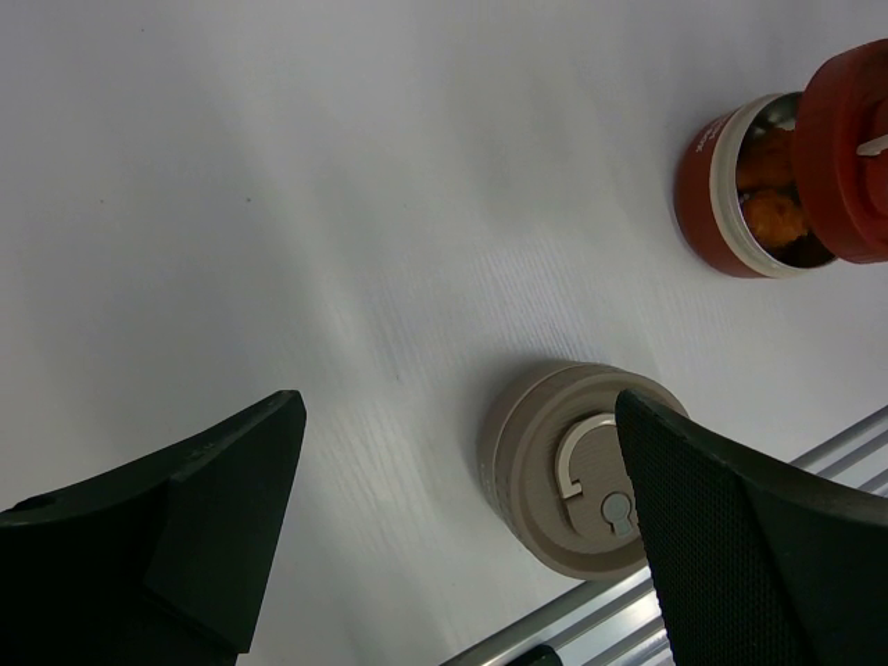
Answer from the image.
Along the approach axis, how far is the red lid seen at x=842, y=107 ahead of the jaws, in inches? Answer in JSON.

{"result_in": 7.0}

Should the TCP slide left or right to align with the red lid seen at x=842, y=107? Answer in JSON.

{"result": "right"}

